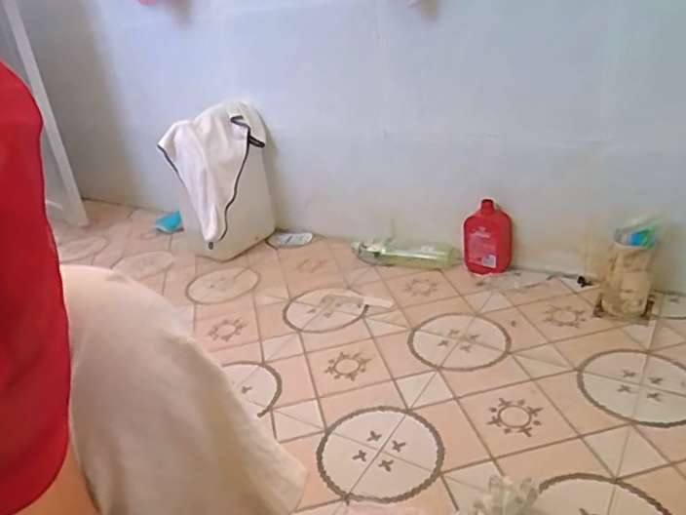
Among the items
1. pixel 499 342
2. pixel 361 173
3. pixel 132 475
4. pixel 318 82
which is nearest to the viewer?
pixel 132 475

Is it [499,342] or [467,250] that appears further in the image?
[467,250]

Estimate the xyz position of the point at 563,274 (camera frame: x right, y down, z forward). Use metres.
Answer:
(0.449, 0.035, 1.147)

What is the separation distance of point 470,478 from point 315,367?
341 millimetres

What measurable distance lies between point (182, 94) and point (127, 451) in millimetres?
1334

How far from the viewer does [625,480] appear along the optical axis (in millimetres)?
707

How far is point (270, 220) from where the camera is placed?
1.42 m

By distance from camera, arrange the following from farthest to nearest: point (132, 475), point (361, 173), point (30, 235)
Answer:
point (361, 173) > point (132, 475) > point (30, 235)

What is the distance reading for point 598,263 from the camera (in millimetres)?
1085

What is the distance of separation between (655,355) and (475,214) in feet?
1.40

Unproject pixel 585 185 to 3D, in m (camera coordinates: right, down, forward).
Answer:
(0.504, -0.149, 1.174)

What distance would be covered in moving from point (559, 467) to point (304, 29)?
1.04 m

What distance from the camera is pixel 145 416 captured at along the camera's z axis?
31.0 centimetres

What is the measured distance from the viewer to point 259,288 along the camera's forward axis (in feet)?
4.21

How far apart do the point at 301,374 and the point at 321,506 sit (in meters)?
0.28

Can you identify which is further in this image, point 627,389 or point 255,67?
point 255,67

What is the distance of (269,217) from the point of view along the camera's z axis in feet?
4.67

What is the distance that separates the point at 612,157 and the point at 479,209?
26.3 centimetres

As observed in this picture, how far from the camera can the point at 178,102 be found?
4.966ft

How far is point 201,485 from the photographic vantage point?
36.8cm

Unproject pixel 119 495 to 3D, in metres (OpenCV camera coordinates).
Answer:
(-0.127, 0.136, 0.321)

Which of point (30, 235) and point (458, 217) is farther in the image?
point (458, 217)

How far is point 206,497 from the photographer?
376 millimetres
